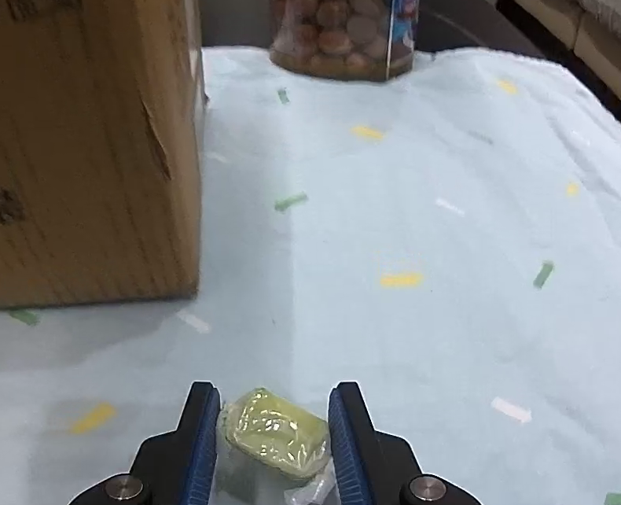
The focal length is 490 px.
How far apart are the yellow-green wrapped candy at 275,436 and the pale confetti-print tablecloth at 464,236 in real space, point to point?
4.6 in.
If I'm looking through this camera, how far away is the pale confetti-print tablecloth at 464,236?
7.7 in.
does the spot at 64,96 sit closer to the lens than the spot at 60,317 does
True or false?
True.
